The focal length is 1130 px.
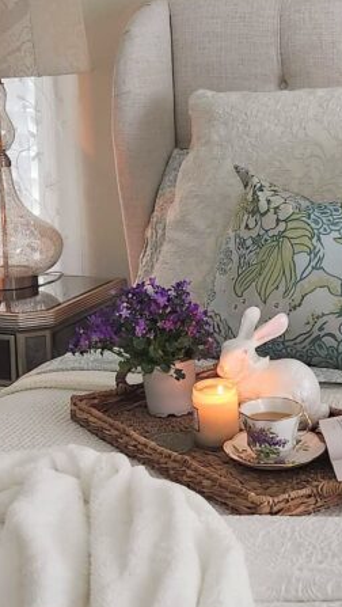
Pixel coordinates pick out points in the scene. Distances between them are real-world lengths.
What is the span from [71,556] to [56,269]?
2.09 meters

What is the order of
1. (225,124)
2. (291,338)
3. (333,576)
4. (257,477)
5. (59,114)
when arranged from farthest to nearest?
(59,114), (225,124), (291,338), (257,477), (333,576)

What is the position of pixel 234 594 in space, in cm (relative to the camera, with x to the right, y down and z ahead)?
(6, 28, 111)

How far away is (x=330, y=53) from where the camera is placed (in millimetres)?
2680

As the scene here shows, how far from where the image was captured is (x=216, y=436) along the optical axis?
1.69 metres

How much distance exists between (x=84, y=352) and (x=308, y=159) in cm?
68

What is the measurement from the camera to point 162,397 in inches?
72.3

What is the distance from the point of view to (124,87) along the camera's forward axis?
9.17 ft

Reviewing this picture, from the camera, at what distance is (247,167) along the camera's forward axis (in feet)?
7.85

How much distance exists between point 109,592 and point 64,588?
5cm

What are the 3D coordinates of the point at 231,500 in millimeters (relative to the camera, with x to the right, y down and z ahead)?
(81, 261, 1516)

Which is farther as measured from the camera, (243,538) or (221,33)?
(221,33)

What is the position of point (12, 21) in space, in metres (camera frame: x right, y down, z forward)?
(-0.36, -0.64, 2.55)

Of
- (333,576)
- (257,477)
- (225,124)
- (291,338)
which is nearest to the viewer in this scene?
(333,576)

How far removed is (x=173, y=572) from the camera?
1114 mm

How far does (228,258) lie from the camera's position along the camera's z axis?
87.2 inches

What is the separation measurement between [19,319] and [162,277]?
1.39 ft

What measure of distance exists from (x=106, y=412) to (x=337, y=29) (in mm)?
1255

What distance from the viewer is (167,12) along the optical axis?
9.37ft

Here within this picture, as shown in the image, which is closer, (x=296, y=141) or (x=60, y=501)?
(x=60, y=501)

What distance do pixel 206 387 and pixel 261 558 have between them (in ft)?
1.56

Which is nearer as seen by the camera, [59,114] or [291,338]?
[291,338]

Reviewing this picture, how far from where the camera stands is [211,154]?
2466mm
